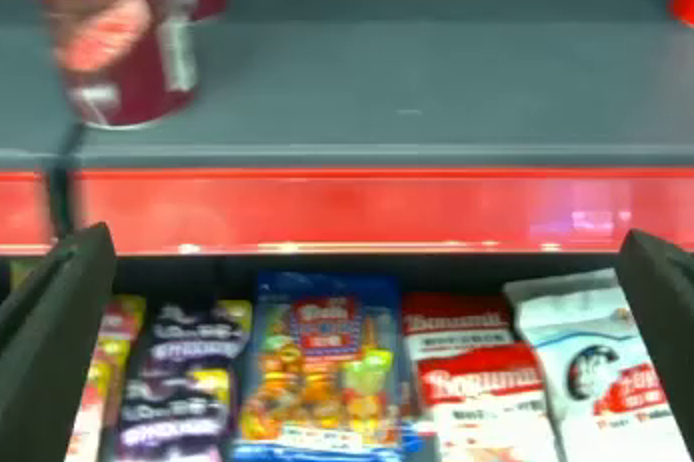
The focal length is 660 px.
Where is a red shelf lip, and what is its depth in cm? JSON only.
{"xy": [223, 211], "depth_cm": 30.5}
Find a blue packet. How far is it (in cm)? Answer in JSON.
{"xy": [319, 425], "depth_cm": 63.2}
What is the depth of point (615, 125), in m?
0.325
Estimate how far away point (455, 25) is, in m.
0.401
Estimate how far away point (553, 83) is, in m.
0.353
